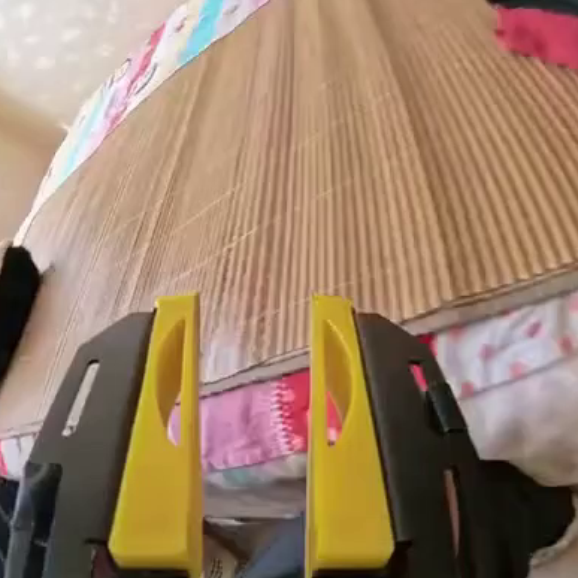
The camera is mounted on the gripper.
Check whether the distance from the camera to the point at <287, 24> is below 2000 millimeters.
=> Yes
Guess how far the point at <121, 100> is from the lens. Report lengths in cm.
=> 145.4 centimeters
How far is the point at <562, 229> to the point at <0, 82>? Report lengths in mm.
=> 2771 millimeters
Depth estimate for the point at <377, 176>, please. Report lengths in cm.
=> 39.1 centimeters
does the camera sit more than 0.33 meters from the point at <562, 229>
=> No
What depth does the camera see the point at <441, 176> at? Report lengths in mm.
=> 342 millimeters
